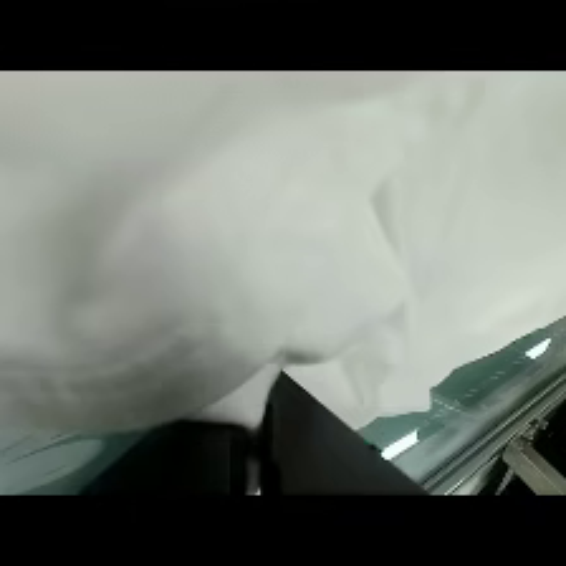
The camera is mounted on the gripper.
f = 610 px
Prompt: Depth to pixel (112, 155), please. Answer in inches. Answer in a sentence.
Response: The estimated depth of pixel (112, 155) from the camera is 5.5 in.

Prompt: Is pixel (21, 107) or is pixel (39, 451) the farther one from the camera? Answer in a sentence.
Response: Between pixel (21, 107) and pixel (39, 451), the greater distance from the camera belongs to pixel (39, 451).

Prompt: is pixel (509, 473) behind pixel (61, 132) depth-wise
Yes or no?
Response: Yes.

Prompt: In this picture, how far from the camera is pixel (54, 132), in inches? Answer in a sentence.
Response: The range from the camera to pixel (54, 132) is 5.1 in.

